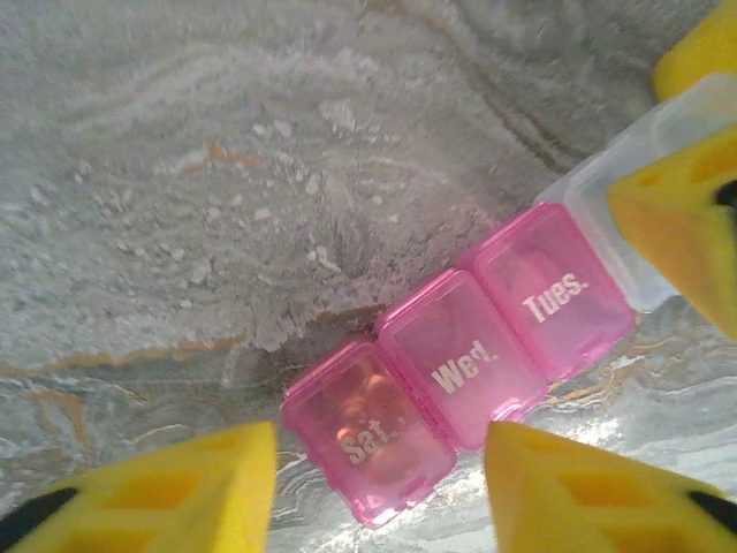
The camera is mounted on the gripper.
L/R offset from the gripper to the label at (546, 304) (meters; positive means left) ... -0.040
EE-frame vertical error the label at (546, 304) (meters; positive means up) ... 0.018
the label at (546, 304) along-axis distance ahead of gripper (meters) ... 0.028
